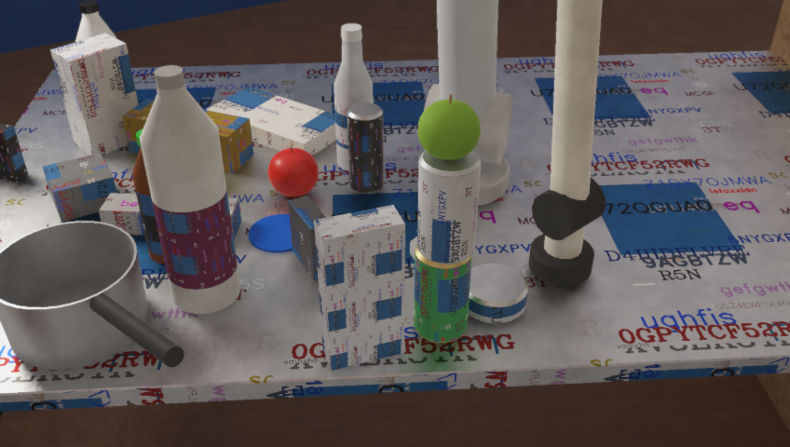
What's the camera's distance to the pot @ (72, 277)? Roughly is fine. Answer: 1.1 m.
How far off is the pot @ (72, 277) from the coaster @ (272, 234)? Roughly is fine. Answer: 0.3 m.
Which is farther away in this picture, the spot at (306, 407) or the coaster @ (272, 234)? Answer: The spot at (306, 407).
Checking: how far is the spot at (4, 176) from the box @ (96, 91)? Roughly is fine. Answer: 0.2 m.
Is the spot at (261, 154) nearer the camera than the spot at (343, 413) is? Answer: Yes.
